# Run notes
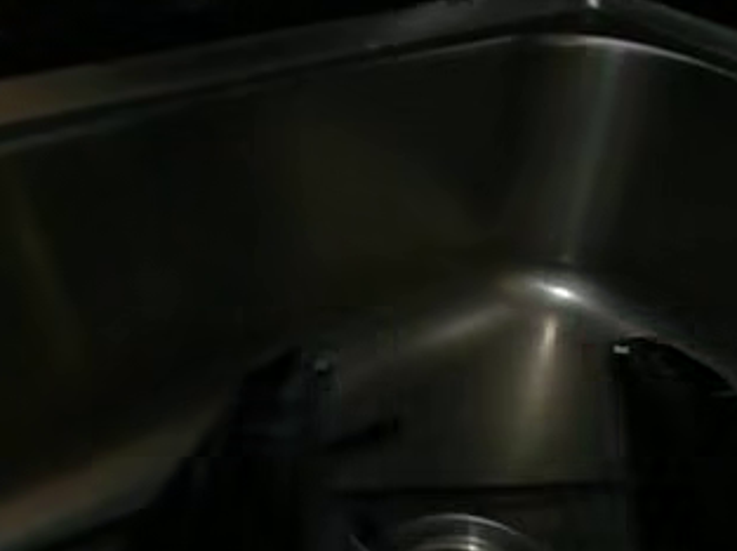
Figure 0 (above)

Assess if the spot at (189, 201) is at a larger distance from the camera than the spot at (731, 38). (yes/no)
No.
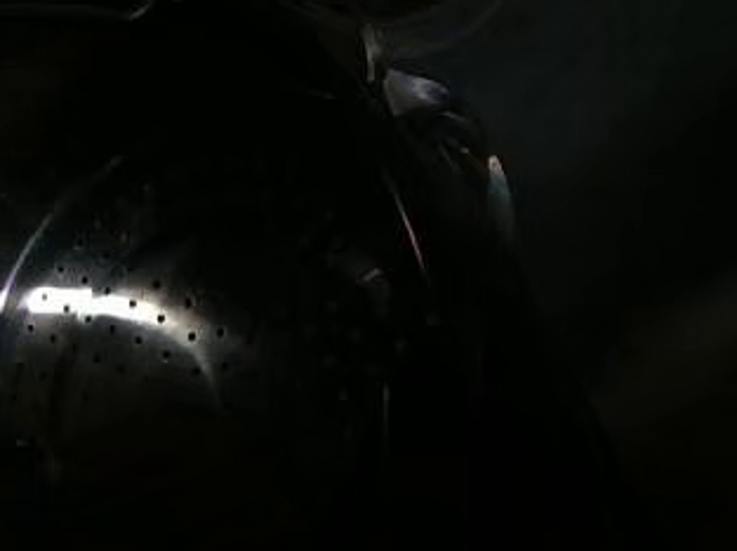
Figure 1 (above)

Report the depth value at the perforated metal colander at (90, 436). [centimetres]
18.1
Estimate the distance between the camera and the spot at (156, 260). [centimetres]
18.0
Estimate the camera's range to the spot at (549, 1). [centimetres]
28.9
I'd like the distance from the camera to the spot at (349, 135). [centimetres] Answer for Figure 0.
48.7
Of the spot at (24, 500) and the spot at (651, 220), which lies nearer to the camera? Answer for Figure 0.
spot at (24, 500)
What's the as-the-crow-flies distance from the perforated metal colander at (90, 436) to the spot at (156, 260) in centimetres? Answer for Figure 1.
3.5
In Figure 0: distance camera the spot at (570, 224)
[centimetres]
59.2
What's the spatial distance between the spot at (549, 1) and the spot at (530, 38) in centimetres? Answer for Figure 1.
1.3
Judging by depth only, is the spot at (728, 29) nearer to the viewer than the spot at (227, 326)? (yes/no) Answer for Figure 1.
No.
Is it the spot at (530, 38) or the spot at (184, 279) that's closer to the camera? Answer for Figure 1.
spot at (184, 279)
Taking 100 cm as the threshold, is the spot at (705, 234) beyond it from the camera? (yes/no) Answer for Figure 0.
No.
